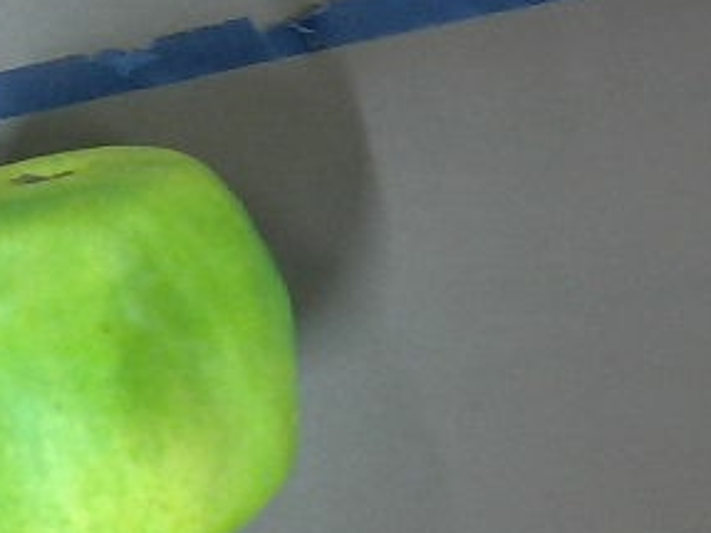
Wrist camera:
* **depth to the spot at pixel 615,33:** 0.240 m
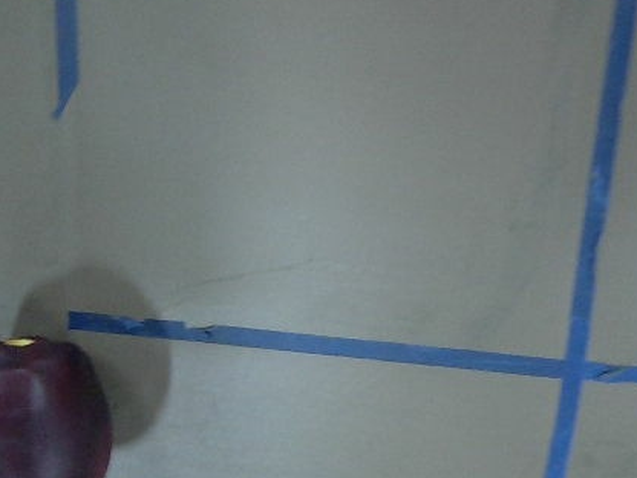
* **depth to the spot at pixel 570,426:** 0.338 m
